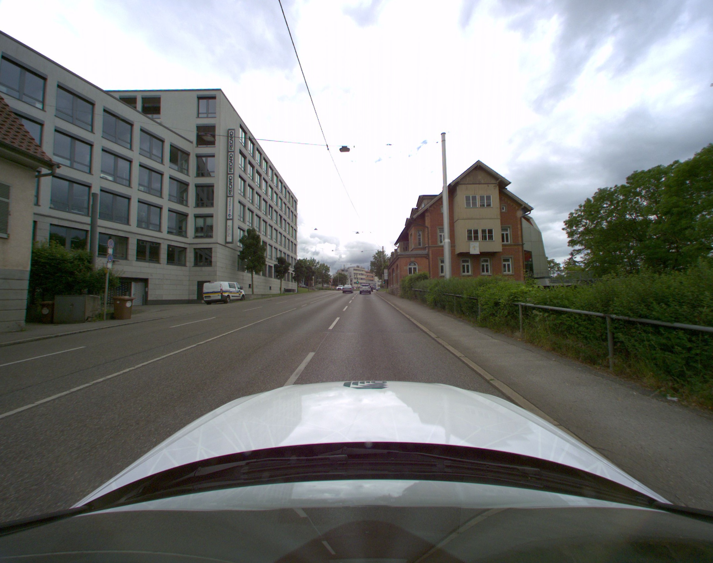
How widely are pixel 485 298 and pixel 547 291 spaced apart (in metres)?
2.45

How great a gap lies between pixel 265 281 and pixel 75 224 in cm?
2402

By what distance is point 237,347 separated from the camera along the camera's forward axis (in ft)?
20.7

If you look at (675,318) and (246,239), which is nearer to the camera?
(675,318)

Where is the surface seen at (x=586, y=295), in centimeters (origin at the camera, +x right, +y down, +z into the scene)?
(411, 28, 488)

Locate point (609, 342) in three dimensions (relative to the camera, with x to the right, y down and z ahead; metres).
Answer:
(4.03, 1.00, 4.33)

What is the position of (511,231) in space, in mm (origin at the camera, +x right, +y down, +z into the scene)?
(16193, -5145, 28871)

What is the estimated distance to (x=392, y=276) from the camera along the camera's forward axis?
122 ft

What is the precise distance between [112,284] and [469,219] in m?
28.2

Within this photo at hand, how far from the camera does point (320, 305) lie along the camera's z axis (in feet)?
60.8

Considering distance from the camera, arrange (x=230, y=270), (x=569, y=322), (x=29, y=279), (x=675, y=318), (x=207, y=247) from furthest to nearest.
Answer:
(x=230, y=270) > (x=207, y=247) > (x=29, y=279) > (x=569, y=322) > (x=675, y=318)

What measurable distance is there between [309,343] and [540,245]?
41010 millimetres

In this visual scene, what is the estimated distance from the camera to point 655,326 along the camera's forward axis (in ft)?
12.1

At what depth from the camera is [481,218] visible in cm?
2756

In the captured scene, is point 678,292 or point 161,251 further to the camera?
point 161,251

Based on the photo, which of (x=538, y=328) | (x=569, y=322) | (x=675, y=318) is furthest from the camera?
(x=538, y=328)

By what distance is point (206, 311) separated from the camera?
17174mm

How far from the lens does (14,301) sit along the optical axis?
896 cm

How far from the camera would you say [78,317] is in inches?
442

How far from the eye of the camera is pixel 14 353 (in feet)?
21.3

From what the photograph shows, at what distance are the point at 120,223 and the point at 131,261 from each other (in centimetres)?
331

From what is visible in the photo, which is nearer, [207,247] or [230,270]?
[207,247]

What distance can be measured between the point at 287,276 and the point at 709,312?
181ft
